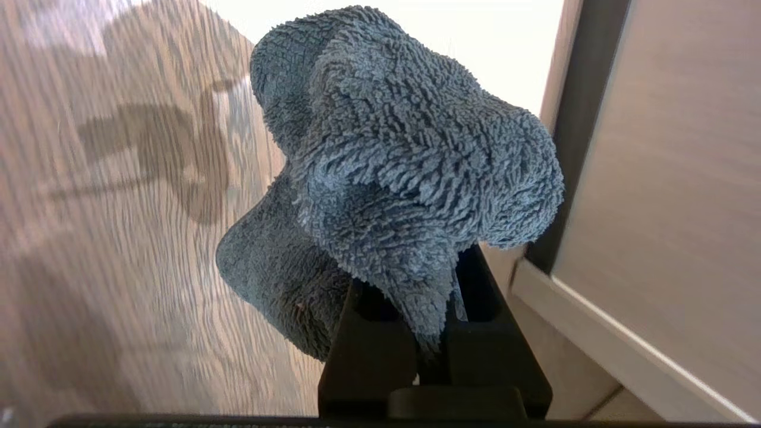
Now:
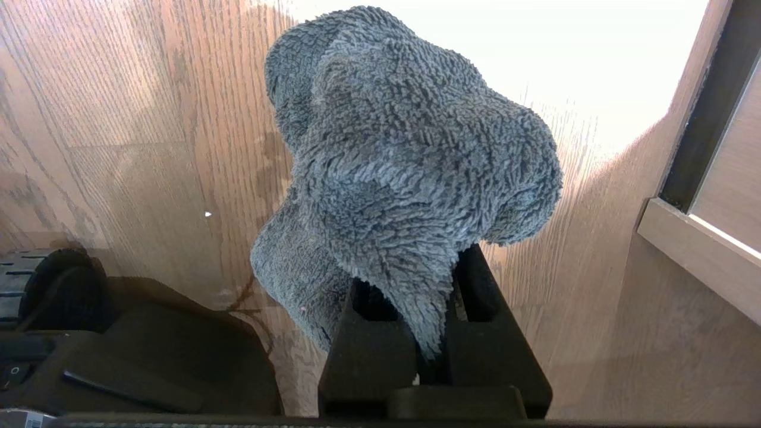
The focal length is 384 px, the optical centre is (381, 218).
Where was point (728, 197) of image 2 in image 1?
[580, 264]
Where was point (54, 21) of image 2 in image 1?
out of view
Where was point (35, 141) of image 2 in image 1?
out of view
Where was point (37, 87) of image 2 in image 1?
out of view
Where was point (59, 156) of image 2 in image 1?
out of view
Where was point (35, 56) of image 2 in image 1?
out of view
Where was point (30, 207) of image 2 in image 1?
out of view
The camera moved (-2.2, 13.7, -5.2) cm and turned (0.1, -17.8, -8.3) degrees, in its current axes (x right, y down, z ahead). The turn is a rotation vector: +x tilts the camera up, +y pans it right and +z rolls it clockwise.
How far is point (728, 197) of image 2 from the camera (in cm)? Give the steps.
Same point in image 1: (580, 264)
Lens distortion: small
Without the rotation = (580, 264) rotated by (-0.1, 17.8, 8.3) degrees = (755, 322)
Parallax in y = 322 - 197 = 125 px
Pixels from centre = 322 - 218 = 104 px
Depth = (focal length * move down - pixels from centre * move ahead) / parallax = (384 * 13.7 - 104 * (-5.2)) / 125 = (5260.8 - (-540.8)) / 125 = 5801.6 / 125 = 46.4 cm
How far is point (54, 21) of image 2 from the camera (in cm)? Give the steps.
Same point in image 1: out of view, so can't triangulate
Estimated depth: about 35.9 cm
